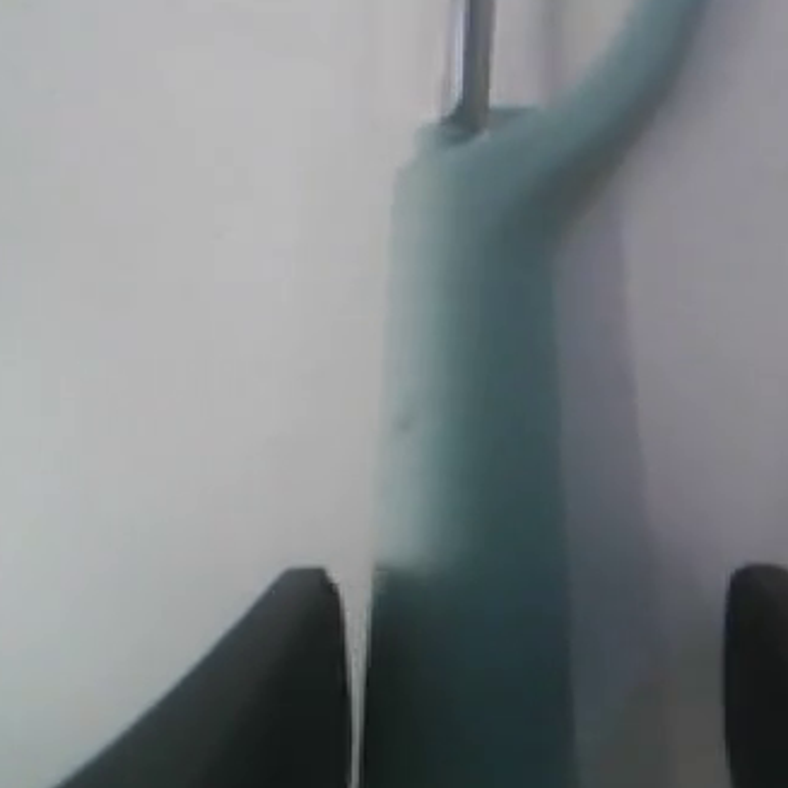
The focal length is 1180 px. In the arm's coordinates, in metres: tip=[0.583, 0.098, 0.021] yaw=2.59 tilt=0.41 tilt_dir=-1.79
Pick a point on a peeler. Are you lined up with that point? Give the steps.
Peeler: at (478, 422)
Going straight down, the gripper lands at: (514, 662)
Gap right in the picture ≈ -0.004 m
Gap up in the picture ≈ 0.024 m
Picture right, in the arm's axes = (cos(yaw), sin(yaw)) = (cos(2.59), sin(2.59)) = (-0.852, 0.524)
Picture up, in the arm's axes = (-sin(yaw), cos(yaw)) = (-0.524, -0.852)
Move = gap right × picture right + gap up × picture up = -0.004 × (-0.852, 0.524) + 0.024 × (-0.524, -0.852) = (-0.009, -0.023) m
New position = tip + move = (0.583, 0.098) + (-0.009, -0.023) = (0.574, 0.075) m
Length of the move = √((-0.009)² + (-0.023)²) = 0.025 m
Lined up (within 0.02 m)? 0.025 ≥ 0.02, so no
